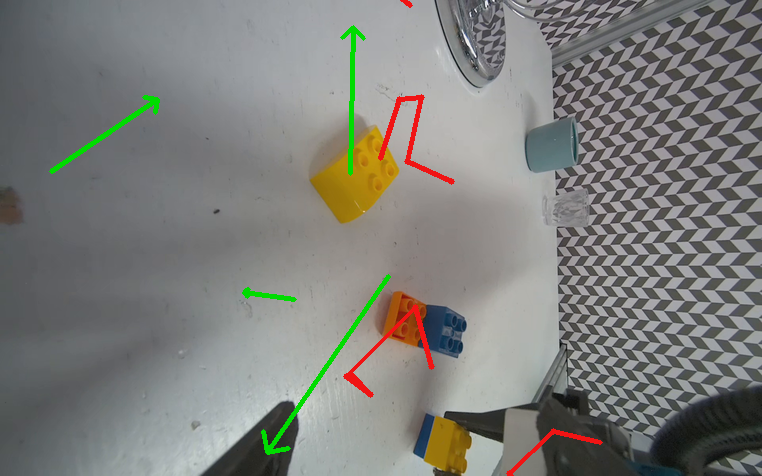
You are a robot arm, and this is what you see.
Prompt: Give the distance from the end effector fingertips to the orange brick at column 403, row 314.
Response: 0.106 m.

